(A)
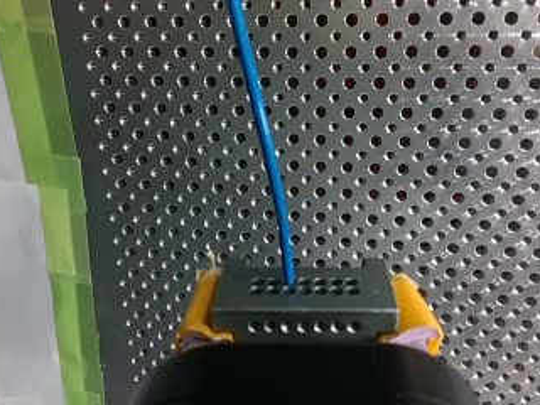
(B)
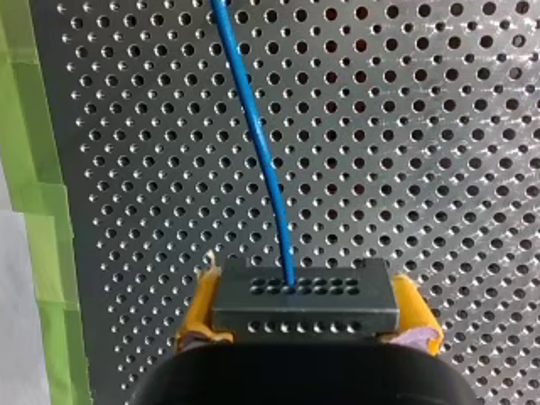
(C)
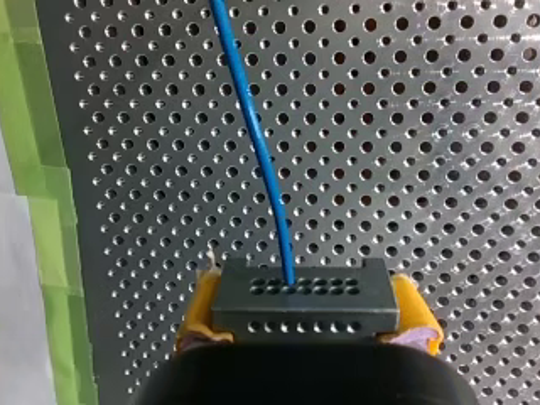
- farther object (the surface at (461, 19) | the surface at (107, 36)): the surface at (107, 36)
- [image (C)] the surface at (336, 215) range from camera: 38.0 cm
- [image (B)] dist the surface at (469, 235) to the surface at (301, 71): 17.1 cm
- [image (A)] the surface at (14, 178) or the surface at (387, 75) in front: the surface at (387, 75)
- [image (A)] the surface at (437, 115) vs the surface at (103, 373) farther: the surface at (103, 373)
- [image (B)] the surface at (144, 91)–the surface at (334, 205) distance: 16.3 cm
